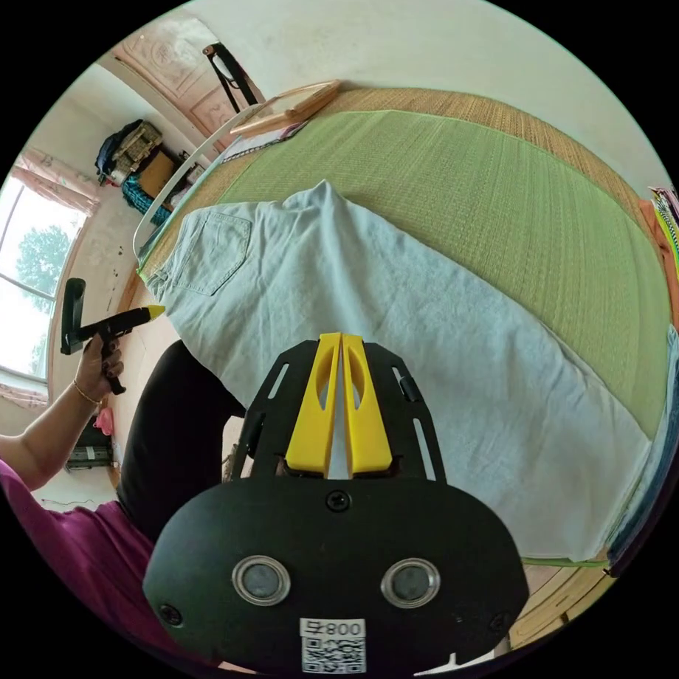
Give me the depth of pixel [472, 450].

7.6 in

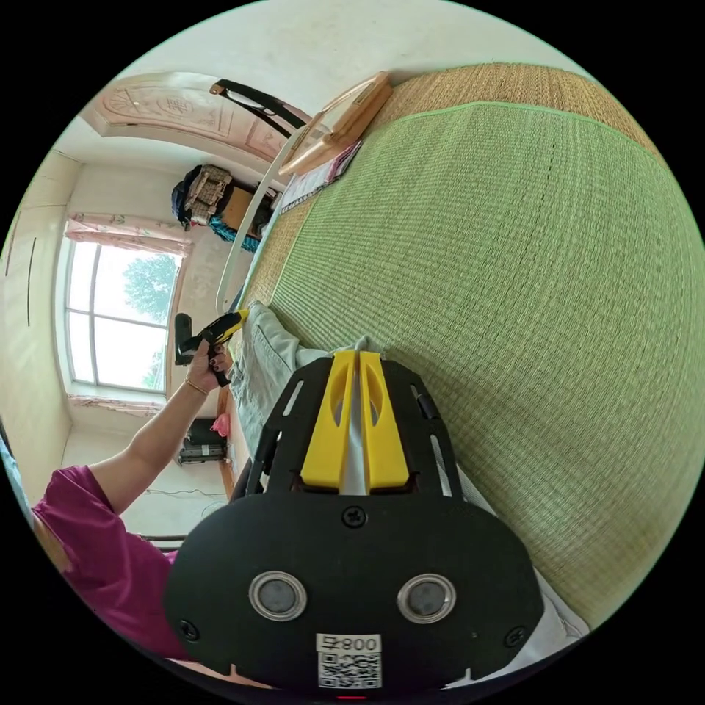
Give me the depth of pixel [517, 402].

5.5 in

